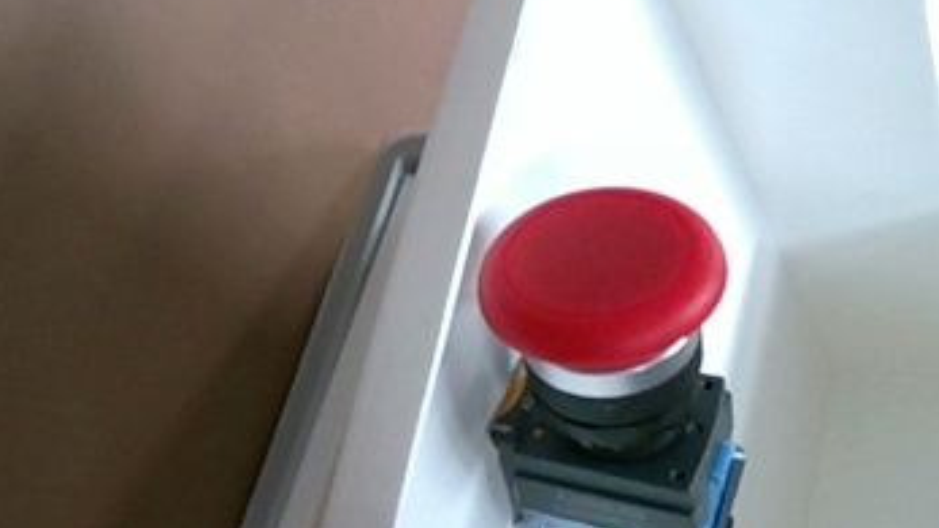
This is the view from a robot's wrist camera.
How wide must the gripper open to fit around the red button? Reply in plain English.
3.8 cm, roughly.
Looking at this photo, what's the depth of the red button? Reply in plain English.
Looks like 16.7 cm.
